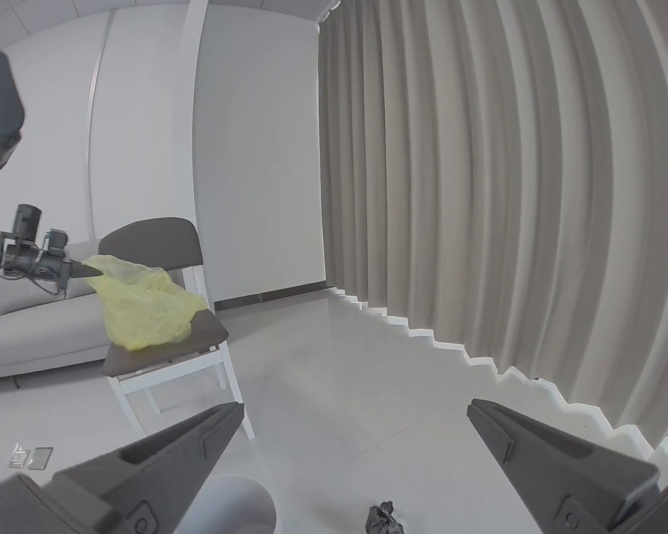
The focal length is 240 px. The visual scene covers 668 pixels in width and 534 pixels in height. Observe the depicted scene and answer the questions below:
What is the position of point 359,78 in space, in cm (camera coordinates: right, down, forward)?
(17.0, -143.8, 160.0)

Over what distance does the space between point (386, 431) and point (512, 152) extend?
1.21m

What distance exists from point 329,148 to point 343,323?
1558 mm

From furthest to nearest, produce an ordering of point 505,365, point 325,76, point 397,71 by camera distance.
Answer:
1. point 325,76
2. point 397,71
3. point 505,365

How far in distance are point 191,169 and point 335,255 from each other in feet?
4.81

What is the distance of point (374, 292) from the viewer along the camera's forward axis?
6.049 ft

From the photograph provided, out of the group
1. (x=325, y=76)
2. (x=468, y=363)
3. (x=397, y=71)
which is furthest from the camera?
(x=325, y=76)

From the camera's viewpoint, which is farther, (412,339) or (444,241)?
(412,339)

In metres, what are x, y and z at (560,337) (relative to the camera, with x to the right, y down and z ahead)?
(0.953, 0.283, 0.750)

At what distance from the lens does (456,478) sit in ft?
1.70

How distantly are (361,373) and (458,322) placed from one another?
0.61 m

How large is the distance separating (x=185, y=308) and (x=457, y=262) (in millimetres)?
1208

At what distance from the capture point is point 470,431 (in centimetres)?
68.3

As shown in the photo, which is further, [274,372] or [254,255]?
[254,255]

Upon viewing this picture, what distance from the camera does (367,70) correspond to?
1.51 meters

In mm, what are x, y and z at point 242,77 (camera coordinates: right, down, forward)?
(-853, -1716, 1846)

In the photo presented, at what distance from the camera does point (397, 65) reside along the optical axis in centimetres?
129.2

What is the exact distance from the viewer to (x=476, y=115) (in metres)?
0.92

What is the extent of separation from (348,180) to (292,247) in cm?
82.9

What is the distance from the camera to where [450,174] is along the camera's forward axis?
1111 mm

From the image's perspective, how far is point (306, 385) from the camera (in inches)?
41.76

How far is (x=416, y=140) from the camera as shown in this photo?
4.081ft

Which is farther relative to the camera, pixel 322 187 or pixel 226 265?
pixel 322 187
